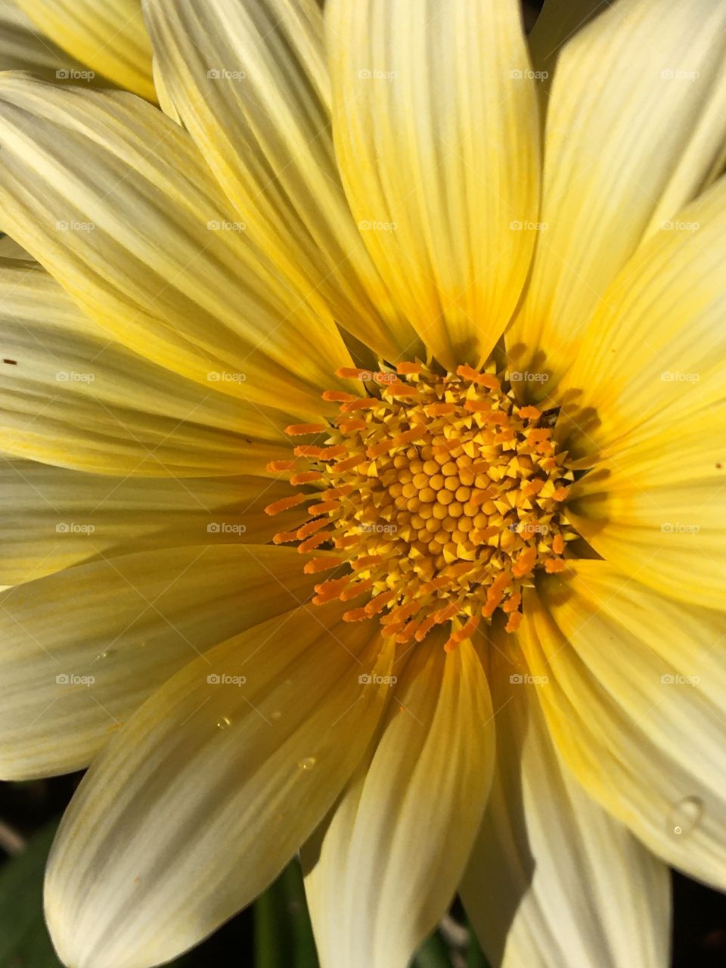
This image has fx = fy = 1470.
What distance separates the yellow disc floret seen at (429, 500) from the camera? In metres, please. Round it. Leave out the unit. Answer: 0.11
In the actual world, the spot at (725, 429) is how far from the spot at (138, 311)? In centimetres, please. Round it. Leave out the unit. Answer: 4
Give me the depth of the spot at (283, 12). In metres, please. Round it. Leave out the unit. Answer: 0.09
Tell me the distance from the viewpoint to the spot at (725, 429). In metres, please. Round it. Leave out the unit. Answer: 0.09
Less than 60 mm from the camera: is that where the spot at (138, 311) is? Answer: Nope
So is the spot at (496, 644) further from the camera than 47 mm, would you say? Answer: Yep
